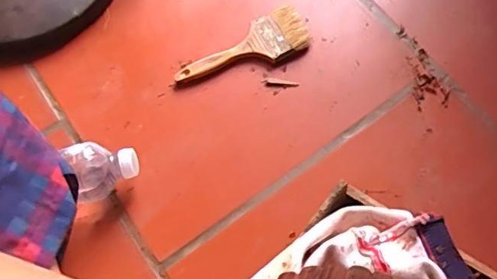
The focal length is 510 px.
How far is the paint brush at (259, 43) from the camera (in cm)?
65.0
